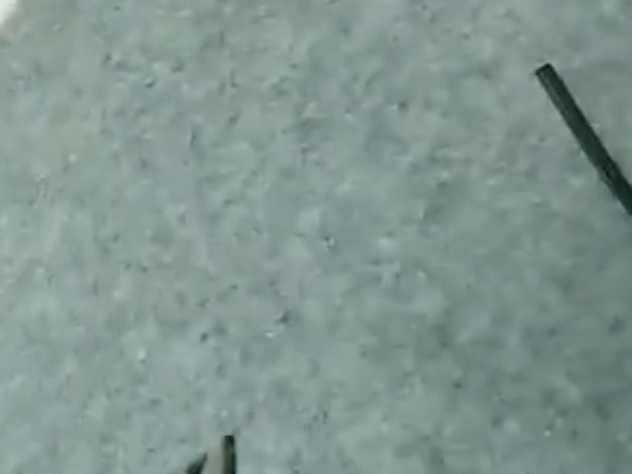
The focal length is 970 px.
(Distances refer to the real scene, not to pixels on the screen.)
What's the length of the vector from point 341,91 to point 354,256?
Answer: Approx. 6.2 centimetres
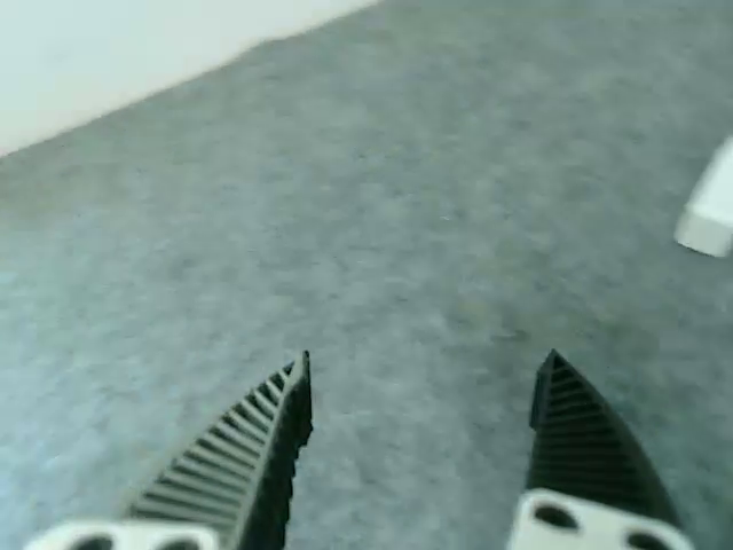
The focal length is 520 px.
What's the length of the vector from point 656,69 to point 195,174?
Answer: Approx. 31.4 centimetres
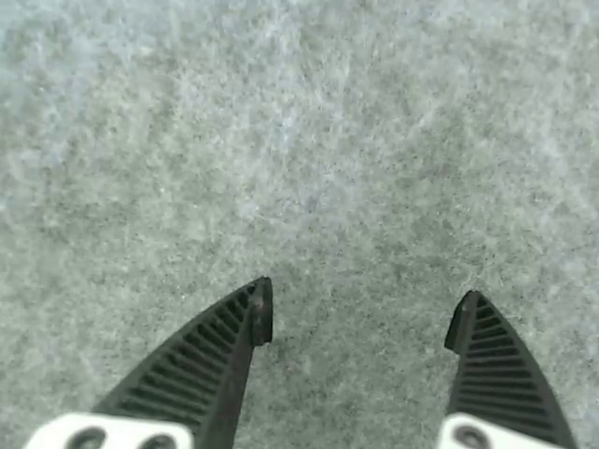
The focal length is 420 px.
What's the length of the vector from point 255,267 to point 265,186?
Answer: Approx. 2.6 centimetres
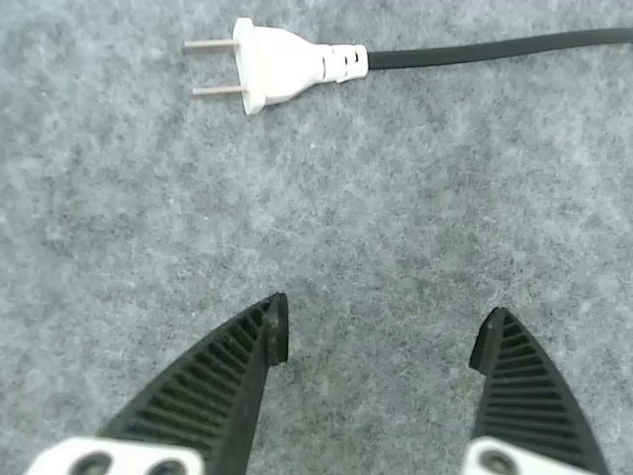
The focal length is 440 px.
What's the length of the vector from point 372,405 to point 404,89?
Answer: Approx. 10.0 centimetres
